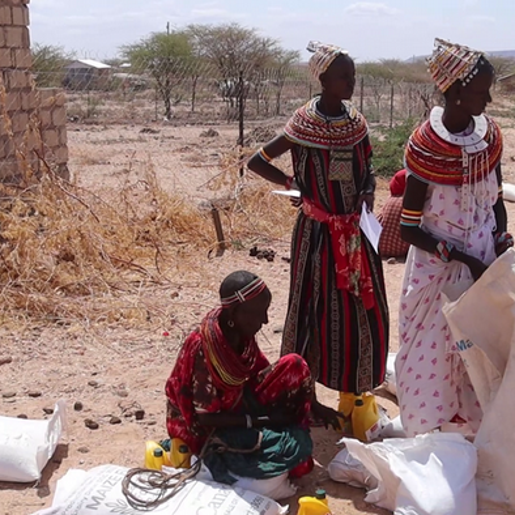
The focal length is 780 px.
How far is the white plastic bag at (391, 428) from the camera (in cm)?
352.3
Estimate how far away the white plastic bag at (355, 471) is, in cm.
320.3
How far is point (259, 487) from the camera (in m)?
2.97
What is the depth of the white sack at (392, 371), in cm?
412.1
